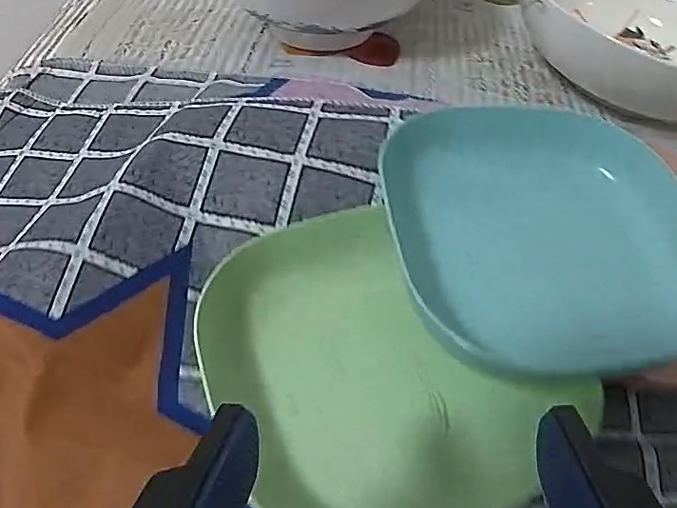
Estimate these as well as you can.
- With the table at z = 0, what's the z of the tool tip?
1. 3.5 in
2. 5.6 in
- 1
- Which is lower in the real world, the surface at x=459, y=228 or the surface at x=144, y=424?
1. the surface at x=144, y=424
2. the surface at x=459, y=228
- 1
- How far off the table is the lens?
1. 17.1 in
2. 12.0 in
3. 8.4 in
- 3
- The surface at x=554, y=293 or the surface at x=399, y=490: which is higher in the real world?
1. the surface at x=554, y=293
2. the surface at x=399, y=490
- 1
